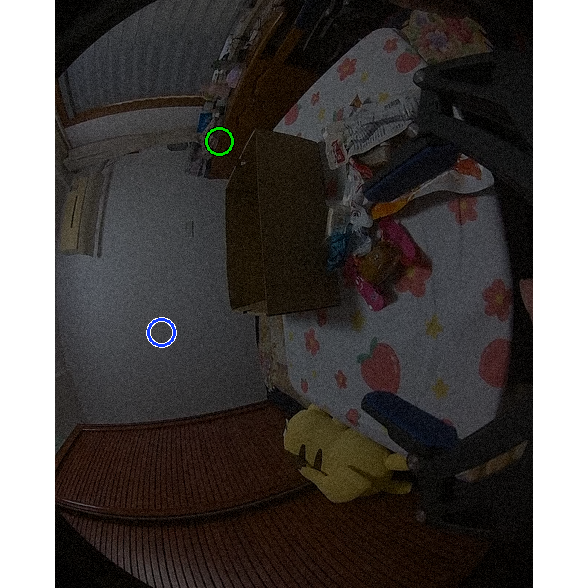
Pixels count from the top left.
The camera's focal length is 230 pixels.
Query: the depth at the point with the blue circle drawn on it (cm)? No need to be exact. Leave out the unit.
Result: 184
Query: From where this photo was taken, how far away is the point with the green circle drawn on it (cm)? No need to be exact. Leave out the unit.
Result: 150
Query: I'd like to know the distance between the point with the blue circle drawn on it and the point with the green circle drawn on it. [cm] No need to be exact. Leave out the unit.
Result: 181
